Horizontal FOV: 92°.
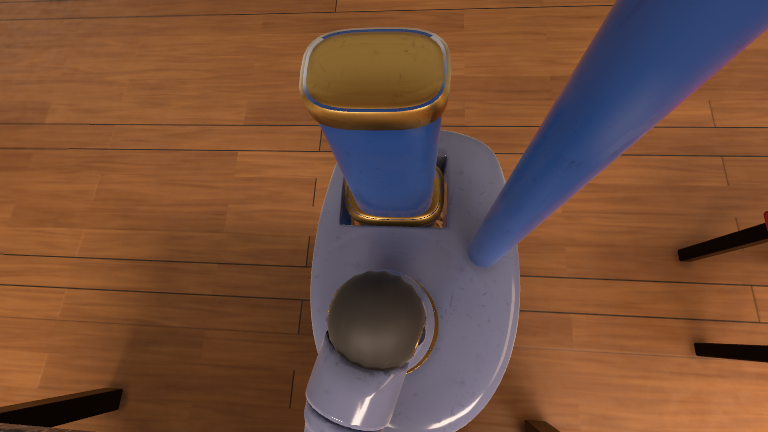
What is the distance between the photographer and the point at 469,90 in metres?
1.83

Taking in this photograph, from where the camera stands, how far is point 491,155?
67.5cm

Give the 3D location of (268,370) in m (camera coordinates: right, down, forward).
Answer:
(-0.471, 0.630, 1.522)

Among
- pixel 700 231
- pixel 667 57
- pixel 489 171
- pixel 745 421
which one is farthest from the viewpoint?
pixel 700 231

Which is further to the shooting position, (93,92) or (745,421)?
(93,92)

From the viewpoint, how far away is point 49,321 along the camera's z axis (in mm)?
1660

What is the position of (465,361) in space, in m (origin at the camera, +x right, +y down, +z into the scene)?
(0.124, 0.221, 0.566)

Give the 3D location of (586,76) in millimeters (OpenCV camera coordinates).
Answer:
(100, -69, 184)

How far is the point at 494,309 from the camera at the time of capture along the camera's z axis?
0.58 meters

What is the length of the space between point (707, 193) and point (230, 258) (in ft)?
6.84

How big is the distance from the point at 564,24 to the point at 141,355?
2.51 m

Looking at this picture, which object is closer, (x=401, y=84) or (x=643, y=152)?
(x=401, y=84)

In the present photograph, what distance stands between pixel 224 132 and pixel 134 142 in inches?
18.60

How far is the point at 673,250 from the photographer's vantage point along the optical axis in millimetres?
1529

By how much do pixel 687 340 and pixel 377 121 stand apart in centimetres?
169.0

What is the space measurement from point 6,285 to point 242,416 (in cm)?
130.1

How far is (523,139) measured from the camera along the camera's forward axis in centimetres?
172.8

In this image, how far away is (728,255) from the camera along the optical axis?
1.50 meters

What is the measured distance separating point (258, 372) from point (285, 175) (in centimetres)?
86.9

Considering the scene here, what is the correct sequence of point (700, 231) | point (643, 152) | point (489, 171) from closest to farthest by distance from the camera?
point (489, 171), point (700, 231), point (643, 152)

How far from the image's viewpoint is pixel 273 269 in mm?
1645

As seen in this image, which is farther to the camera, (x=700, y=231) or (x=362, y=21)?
(x=362, y=21)

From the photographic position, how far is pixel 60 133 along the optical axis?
6.413 ft
